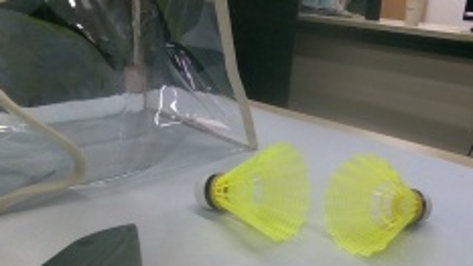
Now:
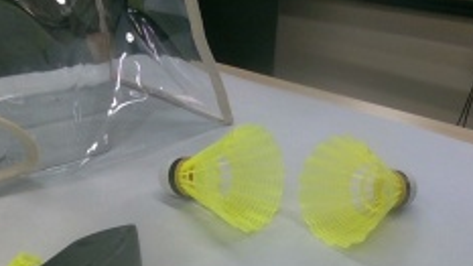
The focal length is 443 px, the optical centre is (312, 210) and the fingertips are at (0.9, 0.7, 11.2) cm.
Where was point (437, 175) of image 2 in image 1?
[450, 198]
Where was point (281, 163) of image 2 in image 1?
[307, 180]
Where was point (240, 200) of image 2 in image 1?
[269, 212]
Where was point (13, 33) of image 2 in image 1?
[75, 61]
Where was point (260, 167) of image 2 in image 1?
[288, 184]
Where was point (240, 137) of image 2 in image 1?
[271, 154]
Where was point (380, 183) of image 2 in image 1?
[398, 199]
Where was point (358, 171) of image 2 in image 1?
[378, 188]
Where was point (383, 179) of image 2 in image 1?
[401, 196]
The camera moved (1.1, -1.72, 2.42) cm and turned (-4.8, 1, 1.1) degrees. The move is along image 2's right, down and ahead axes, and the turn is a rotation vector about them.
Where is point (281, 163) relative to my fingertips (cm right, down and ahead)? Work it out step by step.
Same point in image 1: (307, 180)
Lens distortion: small
Without the rotation = (307, 180) rotated by (4.8, -1, -1.1) degrees = (298, 143)
Disparity in y = 143 − 163 = -20 px
Pixels from centre = 143 − 210 = -67 px
Depth = (focal length × move down − pixels from centre × move ahead) / disparity = (443 × (-1.72) − (-67) × 2.42) / (-20) = (-761.96 − (-162.14)) / (-20) = -599.82 / (-20) = 30.0 cm
Right of the camera = (x − centre x) × depth / focal length = (281 − 312) × 30.0 / 443 = -2.1 cm
Down from the camera = (y − centre y) × depth / focal length = (163 − 210) × 30.0 / 443 = -3.2 cm
From the fingertips = (right, down, depth) − fingertips = (-2.1, -3.2, 30.0) − (0.9, 0.7, 11.2) = (-3.0, -3.9, 18.8) cm
If I closed now, would that point be between the fingertips? no
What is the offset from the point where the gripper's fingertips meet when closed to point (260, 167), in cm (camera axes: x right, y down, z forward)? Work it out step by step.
Same point in image 1: (288, 184)
Lens distortion: small
Without the rotation = (288, 184) rotated by (4.8, -1, -1.1) degrees = (279, 147)
Disparity in y = 147 − 167 = -20 px
Pixels from centre = 147 − 210 = -63 px
Depth = (focal length × move down − pixels from centre × move ahead) / disparity = (443 × (-1.72) − (-63) × 2.42) / (-20) = (-761.96 − (-152.46)) / (-20) = -609.5 / (-20) = 30.5 cm
Right of the camera = (x − centre x) × depth / focal length = (260 − 312) × 30.5 / 443 = -3.6 cm
Down from the camera = (y − centre y) × depth / focal length = (167 − 210) × 30.5 / 443 = -3.0 cm
From the fingertips = (right, down, depth) − fingertips = (-3.6, -3.0, 30.5) − (0.9, 0.7, 11.2) = (-4.5, -3.7, 19.3) cm
If I closed now, would that point be between the fingertips? no
